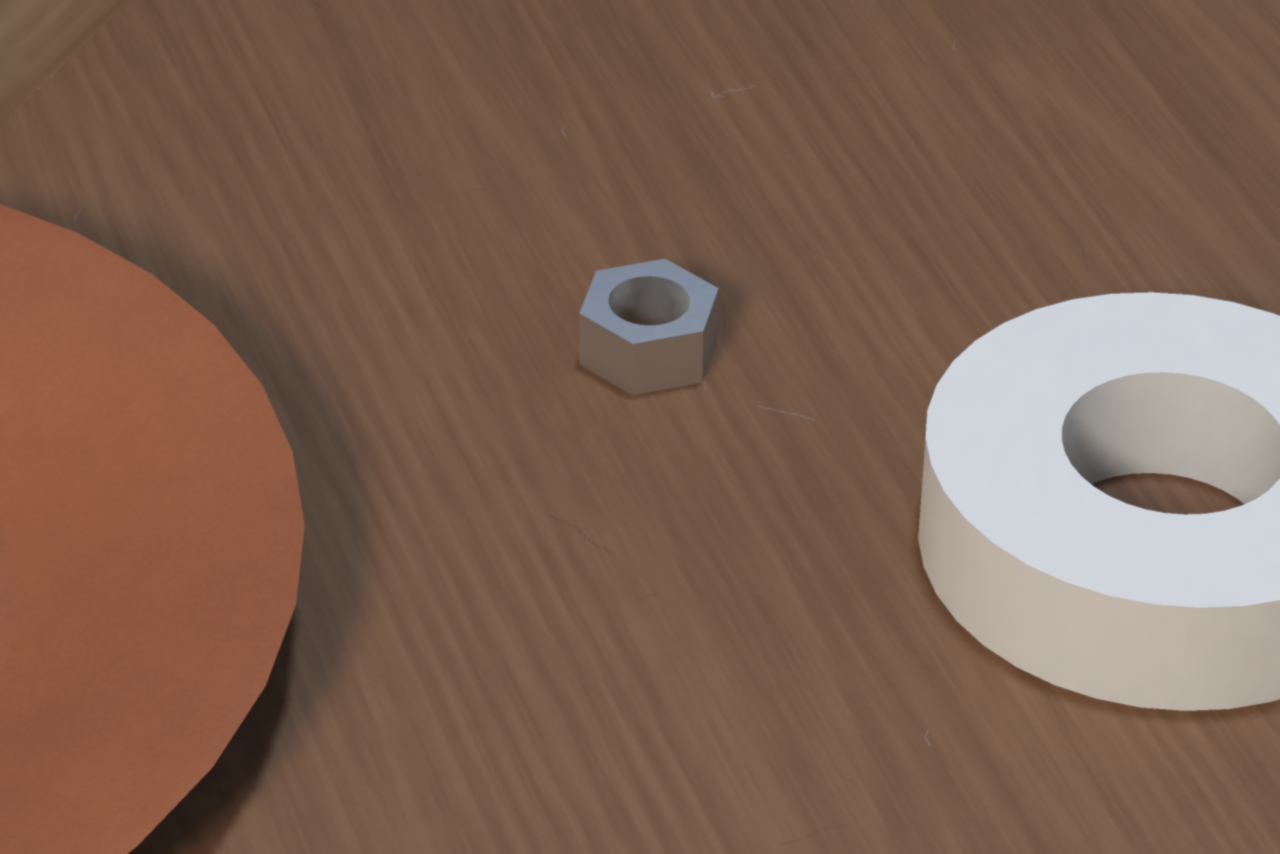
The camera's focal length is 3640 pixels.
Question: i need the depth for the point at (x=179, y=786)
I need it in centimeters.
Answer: 46.4 centimetres

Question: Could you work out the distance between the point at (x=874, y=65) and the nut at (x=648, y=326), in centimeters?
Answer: 9.6 centimetres

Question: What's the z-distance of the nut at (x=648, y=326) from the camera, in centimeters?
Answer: 55.0 centimetres

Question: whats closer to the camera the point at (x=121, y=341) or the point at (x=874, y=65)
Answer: the point at (x=121, y=341)

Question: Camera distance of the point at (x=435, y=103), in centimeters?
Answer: 61.5 centimetres

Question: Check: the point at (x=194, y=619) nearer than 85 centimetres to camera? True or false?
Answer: true

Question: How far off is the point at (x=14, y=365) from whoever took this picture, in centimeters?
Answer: 54.1 centimetres

